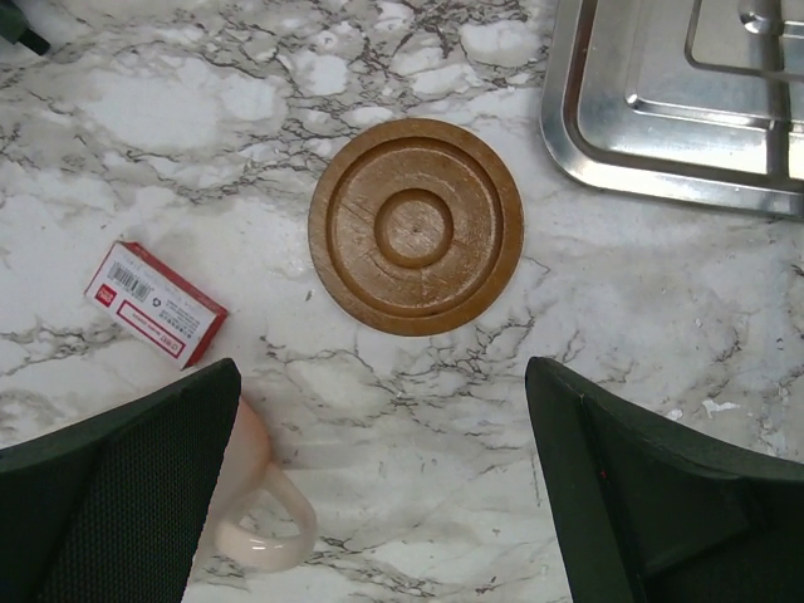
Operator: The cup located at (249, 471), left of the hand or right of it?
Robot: left
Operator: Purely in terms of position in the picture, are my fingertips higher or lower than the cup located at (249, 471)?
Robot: higher
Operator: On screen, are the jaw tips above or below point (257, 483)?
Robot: above
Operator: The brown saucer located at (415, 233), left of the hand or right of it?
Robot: right
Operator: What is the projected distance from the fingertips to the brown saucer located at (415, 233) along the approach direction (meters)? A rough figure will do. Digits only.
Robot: 0.11
